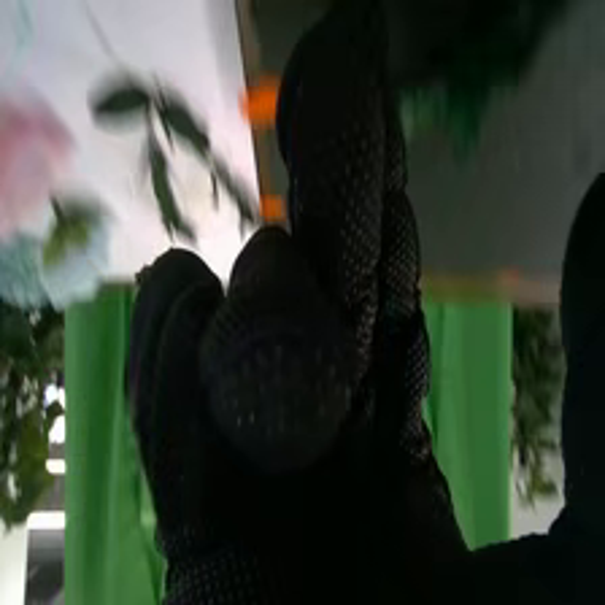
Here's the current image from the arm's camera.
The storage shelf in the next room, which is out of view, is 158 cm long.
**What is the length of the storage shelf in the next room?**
The storage shelf in the next room is 158 cm long.

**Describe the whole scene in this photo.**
Dark, textured, finger-like shapes fill the middle of the view. Behind them are bright green panels or cloth, hanging greenery, and a pale surface with blurry pink and bluish flowers and leaves. A dull grey area with small orange patches takes up the upper right.

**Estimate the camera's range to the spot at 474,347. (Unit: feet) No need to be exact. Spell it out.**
Four feet.

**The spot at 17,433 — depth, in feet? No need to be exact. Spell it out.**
Eight feet.

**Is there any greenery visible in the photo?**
Yes, there is.

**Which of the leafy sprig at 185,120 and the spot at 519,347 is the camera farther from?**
The spot at 519,347.

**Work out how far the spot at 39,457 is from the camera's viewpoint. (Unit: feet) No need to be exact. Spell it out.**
Eight feet.

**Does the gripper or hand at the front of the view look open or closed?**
It's hard to say for sure, as it shows up mostly as a dark silhouette with some of its fingers apart.

